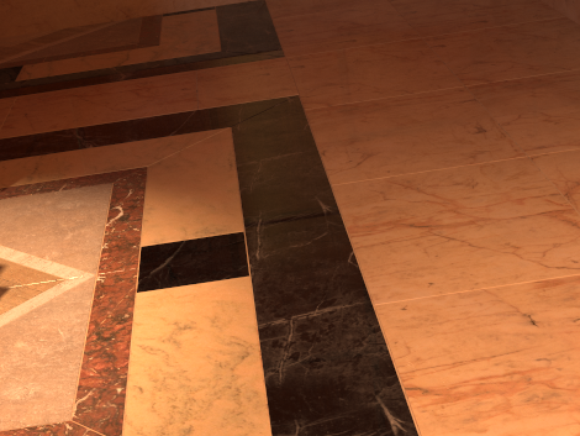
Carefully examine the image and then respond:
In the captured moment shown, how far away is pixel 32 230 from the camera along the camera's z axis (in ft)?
8.90

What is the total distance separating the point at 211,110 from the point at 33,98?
0.79 m

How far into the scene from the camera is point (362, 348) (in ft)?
6.54

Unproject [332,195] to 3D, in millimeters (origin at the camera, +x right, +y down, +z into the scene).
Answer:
(104, -55, 2681)

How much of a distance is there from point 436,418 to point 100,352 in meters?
0.68

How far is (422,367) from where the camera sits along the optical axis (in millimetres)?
1911

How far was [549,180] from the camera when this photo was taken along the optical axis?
2605mm

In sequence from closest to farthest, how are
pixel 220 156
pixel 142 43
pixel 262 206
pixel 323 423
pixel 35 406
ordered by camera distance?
pixel 323 423, pixel 35 406, pixel 262 206, pixel 220 156, pixel 142 43

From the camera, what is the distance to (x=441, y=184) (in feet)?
8.73

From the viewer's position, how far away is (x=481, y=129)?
2990 millimetres

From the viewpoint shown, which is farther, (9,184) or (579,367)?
(9,184)

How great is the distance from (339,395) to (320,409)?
0.05 metres

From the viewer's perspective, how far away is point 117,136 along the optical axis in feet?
11.0

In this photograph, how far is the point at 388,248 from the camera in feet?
7.76

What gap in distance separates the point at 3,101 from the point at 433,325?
7.66 ft

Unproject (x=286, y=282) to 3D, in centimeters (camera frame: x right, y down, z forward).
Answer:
(-1, 13, 228)

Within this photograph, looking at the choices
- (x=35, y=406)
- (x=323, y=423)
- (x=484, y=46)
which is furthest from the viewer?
(x=484, y=46)

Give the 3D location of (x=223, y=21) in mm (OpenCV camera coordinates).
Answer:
(-283, -841, 4643)

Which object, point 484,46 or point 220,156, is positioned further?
point 484,46

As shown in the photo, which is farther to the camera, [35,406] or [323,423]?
[35,406]

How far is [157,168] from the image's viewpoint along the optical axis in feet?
9.91

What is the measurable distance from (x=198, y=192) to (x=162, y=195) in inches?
3.7

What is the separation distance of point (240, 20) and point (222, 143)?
161cm
